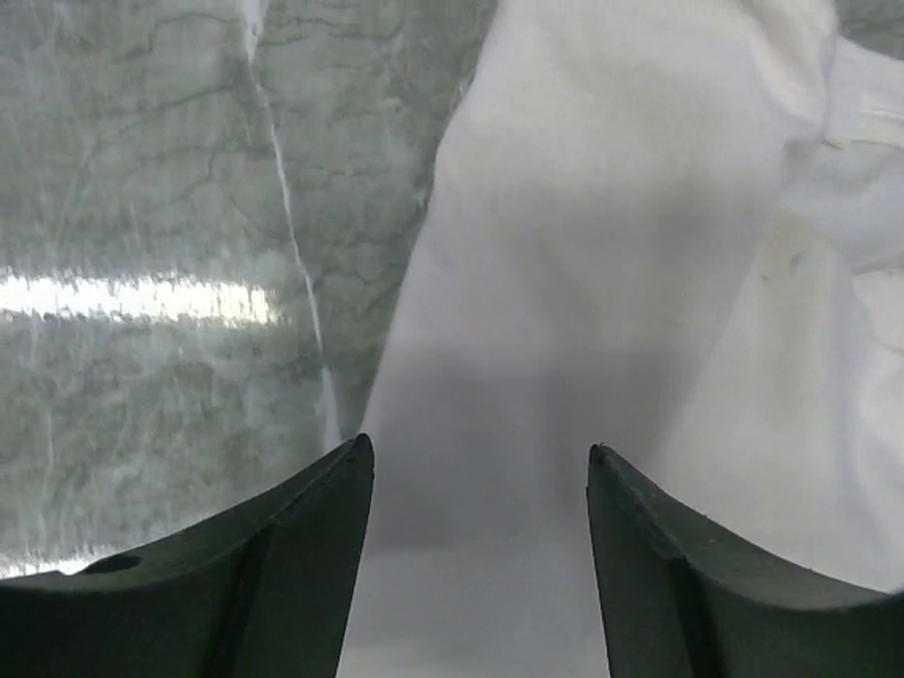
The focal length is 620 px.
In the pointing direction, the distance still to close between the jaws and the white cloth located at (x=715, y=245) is 0.069 meters.
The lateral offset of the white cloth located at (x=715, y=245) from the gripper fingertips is 0.069 meters right.
